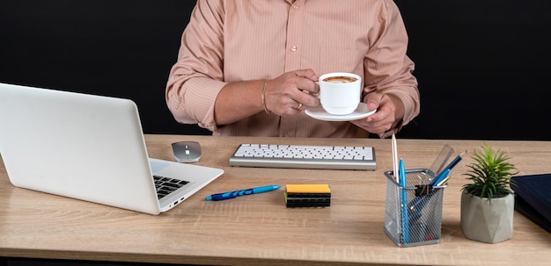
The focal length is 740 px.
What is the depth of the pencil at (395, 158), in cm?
141.4
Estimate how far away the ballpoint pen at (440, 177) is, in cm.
139.1
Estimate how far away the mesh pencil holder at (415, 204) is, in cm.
138.2
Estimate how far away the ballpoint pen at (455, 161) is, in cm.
141.4
